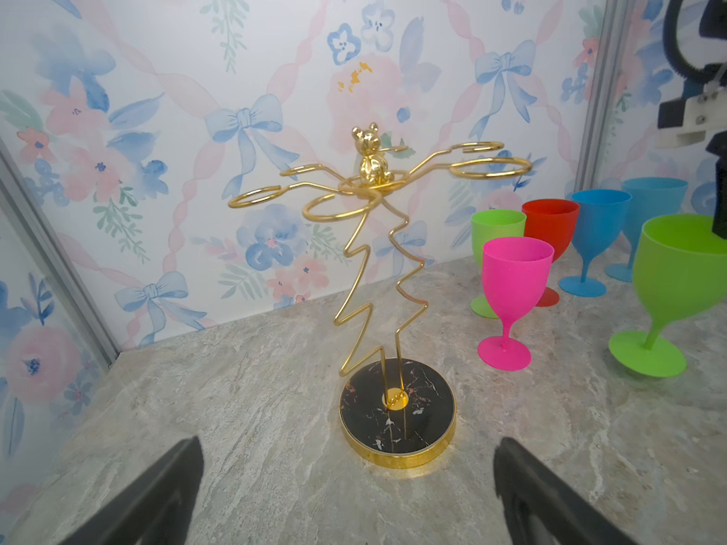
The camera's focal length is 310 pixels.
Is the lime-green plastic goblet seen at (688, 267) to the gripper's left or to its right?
Right

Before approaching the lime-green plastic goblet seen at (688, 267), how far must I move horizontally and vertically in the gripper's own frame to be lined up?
Right: 338 millimetres and down: 36 millimetres

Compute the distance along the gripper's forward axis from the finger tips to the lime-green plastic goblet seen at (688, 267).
207 millimetres

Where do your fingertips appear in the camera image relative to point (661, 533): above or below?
Above

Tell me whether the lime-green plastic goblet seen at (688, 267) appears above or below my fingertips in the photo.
Above

